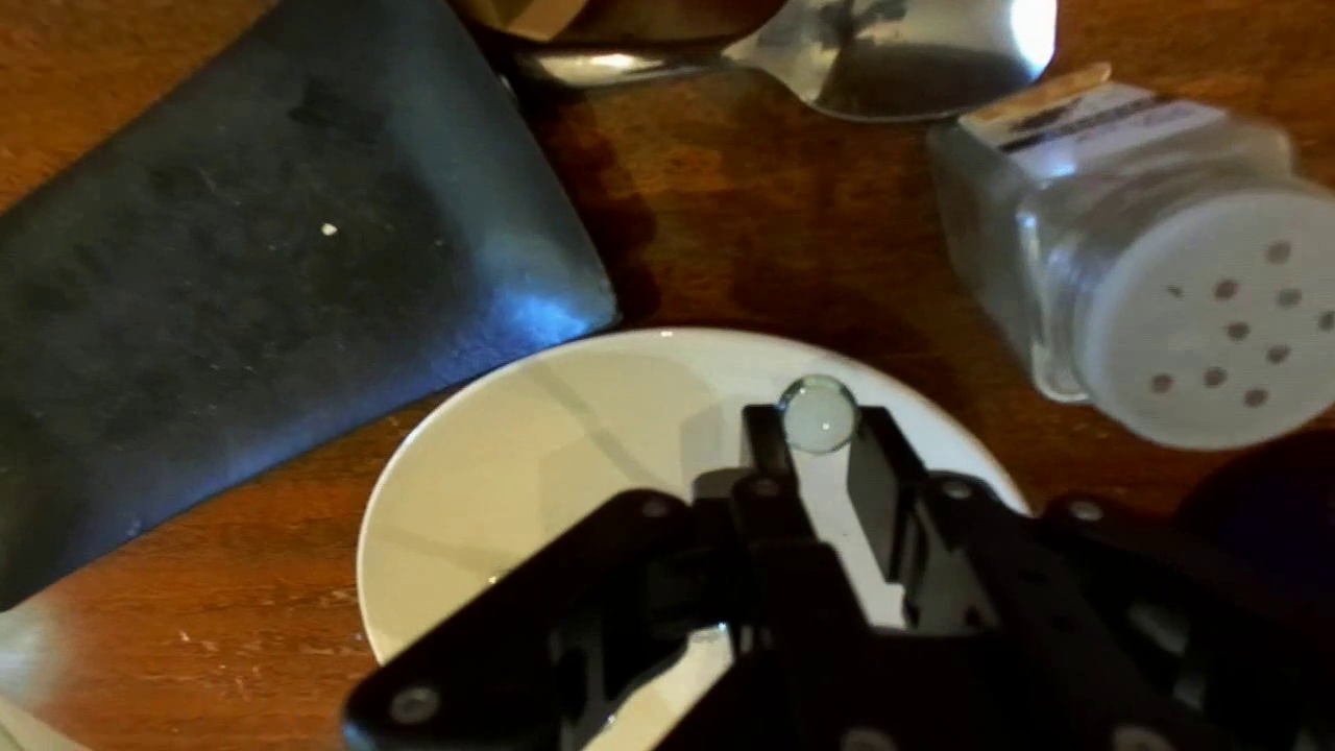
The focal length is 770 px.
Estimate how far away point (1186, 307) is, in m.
0.108
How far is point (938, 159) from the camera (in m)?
0.187
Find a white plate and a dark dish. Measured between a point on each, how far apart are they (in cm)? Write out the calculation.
White plate: at (542, 366), depth ≈ 20.6 cm
Dark dish: at (260, 271), depth ≈ 21.7 cm
Difference across the image ≈ 8.6 cm
Depth difference = 21.7 - 20.6 = 1.1 cm
Distance = √(difference across the image² + depth difference²) = √(8.6² + 1.1²) = 8.7 cm
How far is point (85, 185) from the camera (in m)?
0.214
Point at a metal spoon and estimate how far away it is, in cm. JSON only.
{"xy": [886, 53], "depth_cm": 16.9}
